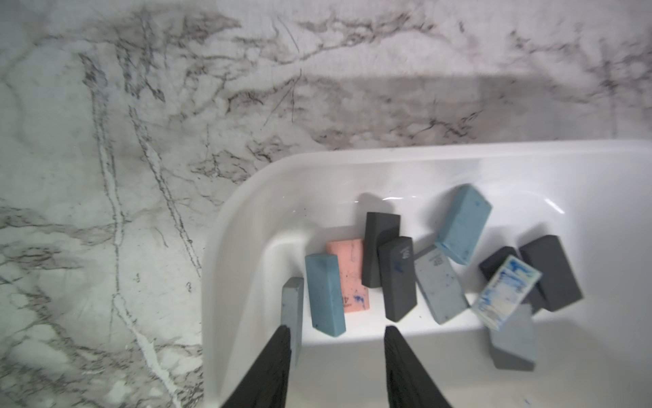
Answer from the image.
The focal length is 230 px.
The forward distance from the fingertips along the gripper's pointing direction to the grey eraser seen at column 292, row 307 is 0.036 m.
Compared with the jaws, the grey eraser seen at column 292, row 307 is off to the left.
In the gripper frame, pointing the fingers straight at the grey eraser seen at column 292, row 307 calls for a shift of 0.025 m to the left and 0.025 m down.
